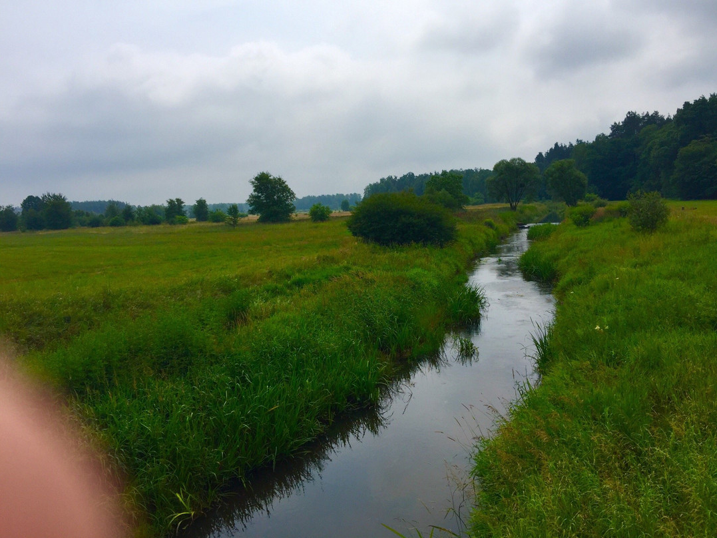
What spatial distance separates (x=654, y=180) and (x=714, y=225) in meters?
68.3

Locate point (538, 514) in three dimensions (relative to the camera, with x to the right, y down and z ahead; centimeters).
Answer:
(182, 247, 449)

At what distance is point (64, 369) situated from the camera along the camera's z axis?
7.35m

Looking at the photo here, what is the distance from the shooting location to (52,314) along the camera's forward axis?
10.8 m

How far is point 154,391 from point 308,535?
3.55 meters

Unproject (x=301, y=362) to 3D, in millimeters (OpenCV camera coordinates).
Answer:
(-1224, 2024, 9641)

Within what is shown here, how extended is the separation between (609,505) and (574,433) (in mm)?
1471

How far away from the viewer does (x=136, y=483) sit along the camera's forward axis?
19.8ft

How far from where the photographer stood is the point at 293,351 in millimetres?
9899

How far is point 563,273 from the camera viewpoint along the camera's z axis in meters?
19.9

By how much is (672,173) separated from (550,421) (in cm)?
7785

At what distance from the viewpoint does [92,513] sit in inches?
216

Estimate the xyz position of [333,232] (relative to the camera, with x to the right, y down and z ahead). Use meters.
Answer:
(-2.63, -3.84, 46.35)

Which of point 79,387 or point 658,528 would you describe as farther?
point 79,387

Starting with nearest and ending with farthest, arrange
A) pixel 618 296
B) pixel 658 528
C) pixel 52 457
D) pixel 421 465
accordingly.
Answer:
pixel 658 528
pixel 52 457
pixel 421 465
pixel 618 296

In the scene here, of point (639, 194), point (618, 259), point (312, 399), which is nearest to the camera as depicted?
point (312, 399)

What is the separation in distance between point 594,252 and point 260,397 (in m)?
16.7

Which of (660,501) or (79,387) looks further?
(79,387)

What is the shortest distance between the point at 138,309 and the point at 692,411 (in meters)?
12.6

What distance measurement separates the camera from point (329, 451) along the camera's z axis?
26.0 feet

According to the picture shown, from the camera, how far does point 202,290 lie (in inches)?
602

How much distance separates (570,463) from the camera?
17.2 ft

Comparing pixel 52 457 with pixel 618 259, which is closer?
pixel 52 457
